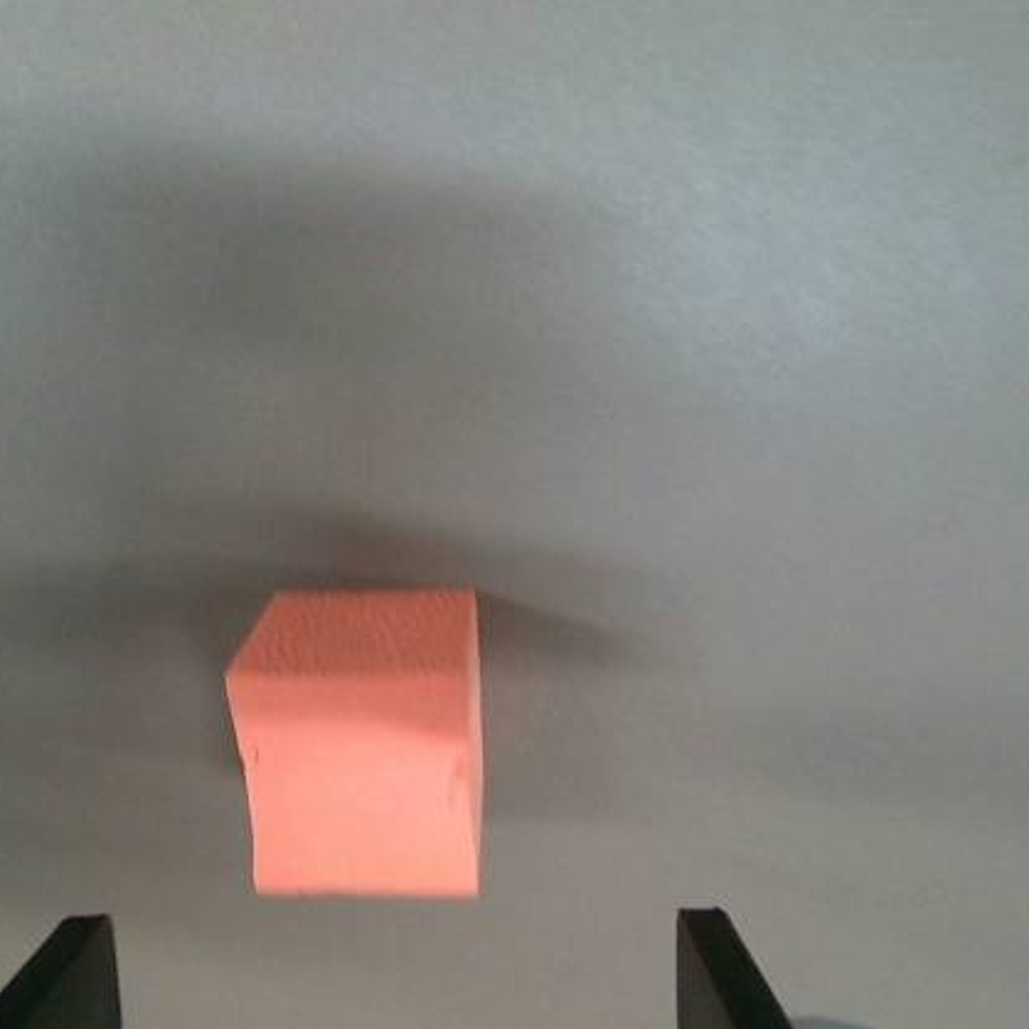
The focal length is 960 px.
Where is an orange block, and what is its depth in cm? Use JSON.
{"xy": [353, 683], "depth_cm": 23.3}
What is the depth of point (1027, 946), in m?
0.312
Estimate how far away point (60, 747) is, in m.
0.308
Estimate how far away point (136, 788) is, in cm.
31.2
